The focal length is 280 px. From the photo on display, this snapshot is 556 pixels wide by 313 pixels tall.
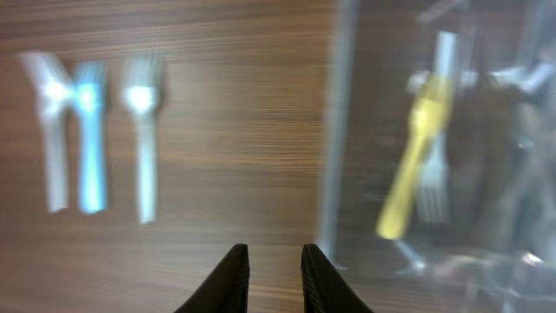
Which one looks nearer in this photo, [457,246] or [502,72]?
[502,72]

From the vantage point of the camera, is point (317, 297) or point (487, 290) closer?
point (317, 297)

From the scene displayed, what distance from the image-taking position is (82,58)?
27.7 cm

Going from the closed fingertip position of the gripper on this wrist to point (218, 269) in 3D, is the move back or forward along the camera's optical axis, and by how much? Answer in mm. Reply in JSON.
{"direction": "back", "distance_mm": 23}

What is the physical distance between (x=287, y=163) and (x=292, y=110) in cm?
5.2

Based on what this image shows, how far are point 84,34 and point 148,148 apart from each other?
125 millimetres

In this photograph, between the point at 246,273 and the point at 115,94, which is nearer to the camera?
the point at 246,273

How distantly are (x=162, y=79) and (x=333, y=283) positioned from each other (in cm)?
26.5

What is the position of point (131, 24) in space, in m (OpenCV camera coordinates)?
(-0.140, -0.126, 0.266)

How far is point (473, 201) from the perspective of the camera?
0.271 metres

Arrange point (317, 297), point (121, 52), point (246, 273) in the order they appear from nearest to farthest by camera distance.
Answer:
point (317, 297)
point (246, 273)
point (121, 52)

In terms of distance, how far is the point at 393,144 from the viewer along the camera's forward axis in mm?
267

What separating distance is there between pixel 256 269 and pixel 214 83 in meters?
0.200

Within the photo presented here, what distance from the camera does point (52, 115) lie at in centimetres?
29.0

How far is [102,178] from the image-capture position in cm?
30.0

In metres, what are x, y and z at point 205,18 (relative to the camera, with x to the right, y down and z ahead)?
(-0.068, -0.128, 0.260)

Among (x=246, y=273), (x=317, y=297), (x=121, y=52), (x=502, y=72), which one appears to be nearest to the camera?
(x=317, y=297)

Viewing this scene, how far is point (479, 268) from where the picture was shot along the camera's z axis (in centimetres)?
28.4

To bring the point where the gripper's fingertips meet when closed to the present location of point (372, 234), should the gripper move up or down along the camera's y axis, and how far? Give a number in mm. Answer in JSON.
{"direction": "down", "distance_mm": 45}

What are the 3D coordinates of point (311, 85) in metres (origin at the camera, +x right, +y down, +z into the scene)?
(0.030, -0.067, 0.263)

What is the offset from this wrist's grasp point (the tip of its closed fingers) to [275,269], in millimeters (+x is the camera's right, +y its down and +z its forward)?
(-2, 88, 209)

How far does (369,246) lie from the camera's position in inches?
11.41

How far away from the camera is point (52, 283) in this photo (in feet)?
1.094

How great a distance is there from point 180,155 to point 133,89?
0.258 ft

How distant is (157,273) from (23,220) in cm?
16.5

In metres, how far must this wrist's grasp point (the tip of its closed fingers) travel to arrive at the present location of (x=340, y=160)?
0.192

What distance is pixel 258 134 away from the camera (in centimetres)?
27.7
